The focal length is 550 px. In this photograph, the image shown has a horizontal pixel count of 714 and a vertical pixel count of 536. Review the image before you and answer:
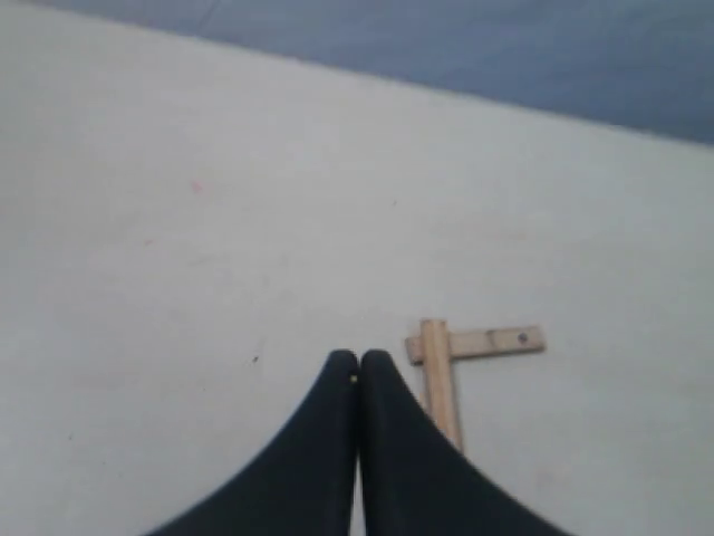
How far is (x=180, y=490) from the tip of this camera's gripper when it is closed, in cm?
24.2

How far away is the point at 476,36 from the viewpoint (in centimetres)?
69.9

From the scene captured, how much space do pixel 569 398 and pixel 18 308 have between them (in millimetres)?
383

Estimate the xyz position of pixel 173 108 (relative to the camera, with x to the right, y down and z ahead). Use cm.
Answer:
(-16.0, -11.8, 48.6)

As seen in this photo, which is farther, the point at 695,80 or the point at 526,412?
the point at 695,80

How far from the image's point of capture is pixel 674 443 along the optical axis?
1.340ft

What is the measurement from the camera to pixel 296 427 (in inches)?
3.31

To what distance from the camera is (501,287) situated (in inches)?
17.98

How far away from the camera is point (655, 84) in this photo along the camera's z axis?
0.752m

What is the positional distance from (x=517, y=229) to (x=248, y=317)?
0.259 m

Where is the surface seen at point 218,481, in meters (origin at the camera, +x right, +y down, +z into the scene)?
(-0.079, 0.137, 0.319)

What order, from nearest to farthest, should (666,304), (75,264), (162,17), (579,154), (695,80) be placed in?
(75,264) → (666,304) → (579,154) → (162,17) → (695,80)

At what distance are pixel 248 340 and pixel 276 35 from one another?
446 millimetres

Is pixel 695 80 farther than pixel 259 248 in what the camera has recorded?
Yes

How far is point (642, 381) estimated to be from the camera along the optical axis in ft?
1.428

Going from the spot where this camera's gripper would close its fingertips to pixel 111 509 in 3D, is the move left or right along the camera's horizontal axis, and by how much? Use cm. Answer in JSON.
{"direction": "left", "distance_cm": 13.3}

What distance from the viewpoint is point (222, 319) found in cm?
38.0

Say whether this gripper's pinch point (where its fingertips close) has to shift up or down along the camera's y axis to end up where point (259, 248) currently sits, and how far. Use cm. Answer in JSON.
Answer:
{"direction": "up", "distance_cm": 2.8}

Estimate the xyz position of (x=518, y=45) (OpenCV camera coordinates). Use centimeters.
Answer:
(20.9, -25.4, 70.9)

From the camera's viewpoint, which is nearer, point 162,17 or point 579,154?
point 579,154

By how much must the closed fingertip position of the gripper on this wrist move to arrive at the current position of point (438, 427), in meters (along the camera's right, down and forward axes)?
(0.055, 0.091, 0.249)

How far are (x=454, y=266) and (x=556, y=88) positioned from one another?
1.388ft

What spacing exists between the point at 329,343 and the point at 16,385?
19.1 cm

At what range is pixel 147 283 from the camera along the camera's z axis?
15.07 inches

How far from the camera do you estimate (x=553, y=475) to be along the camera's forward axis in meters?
0.371

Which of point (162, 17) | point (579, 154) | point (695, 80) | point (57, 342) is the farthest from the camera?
point (695, 80)

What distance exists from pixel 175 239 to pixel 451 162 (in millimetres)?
270
